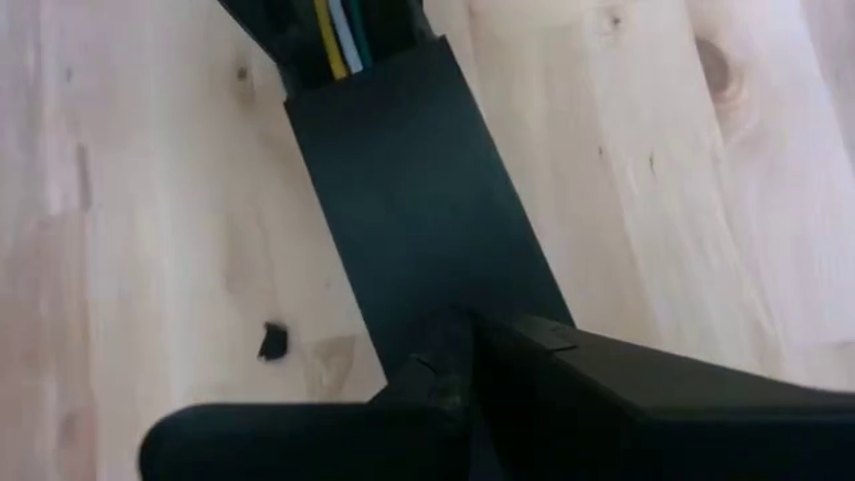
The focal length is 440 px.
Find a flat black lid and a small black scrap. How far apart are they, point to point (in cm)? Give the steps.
Flat black lid: pixel (402, 189), depth: about 11.5 cm
Small black scrap: pixel (274, 340), depth: about 15.6 cm
Offset in the image plane: about 7.0 cm
Depth offset = 15.6 - 11.5 = 4.1 cm
Straight-line distance = sqrt(offset in the image plane^2 + depth offset^2) = sqrt(7.0^2 + 4.1^2) = 8.1 cm
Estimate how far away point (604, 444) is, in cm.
4.3
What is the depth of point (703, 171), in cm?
16.3
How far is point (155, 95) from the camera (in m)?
0.176
